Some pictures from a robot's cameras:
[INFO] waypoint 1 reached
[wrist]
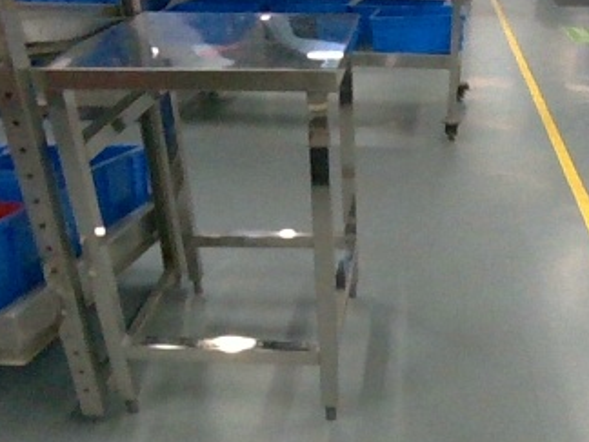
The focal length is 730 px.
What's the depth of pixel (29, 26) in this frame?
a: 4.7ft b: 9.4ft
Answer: a
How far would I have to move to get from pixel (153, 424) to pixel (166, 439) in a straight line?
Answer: 0.2ft
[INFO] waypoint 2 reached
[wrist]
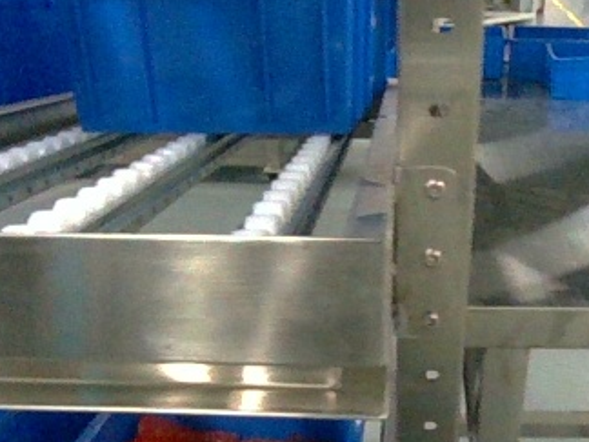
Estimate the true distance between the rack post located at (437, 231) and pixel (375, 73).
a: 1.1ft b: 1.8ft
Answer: b
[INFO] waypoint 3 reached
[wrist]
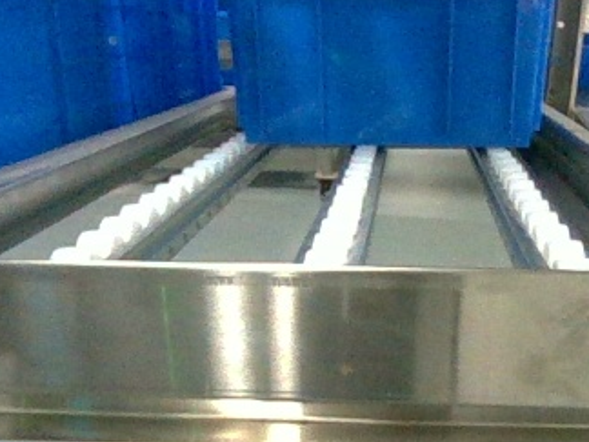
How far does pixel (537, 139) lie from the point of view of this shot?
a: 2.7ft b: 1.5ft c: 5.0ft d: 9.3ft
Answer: a
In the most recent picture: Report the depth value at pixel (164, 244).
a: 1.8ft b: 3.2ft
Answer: a
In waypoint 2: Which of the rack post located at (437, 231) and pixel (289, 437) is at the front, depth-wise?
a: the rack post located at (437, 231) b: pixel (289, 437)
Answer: a
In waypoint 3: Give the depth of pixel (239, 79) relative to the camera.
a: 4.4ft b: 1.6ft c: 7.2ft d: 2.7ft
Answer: d
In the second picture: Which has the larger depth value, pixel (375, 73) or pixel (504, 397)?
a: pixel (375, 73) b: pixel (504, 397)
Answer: a
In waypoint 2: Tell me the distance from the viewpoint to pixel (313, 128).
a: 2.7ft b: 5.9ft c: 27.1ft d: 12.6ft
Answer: a
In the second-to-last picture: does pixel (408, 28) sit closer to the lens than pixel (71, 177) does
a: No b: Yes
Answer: b
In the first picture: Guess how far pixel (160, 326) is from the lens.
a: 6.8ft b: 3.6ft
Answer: a
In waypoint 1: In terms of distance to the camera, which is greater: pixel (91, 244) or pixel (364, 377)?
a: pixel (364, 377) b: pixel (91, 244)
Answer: a
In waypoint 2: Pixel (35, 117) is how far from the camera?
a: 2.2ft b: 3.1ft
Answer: b
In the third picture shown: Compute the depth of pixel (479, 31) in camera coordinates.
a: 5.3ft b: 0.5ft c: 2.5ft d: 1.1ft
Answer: c
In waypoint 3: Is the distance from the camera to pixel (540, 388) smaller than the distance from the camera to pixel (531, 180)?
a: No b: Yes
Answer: b
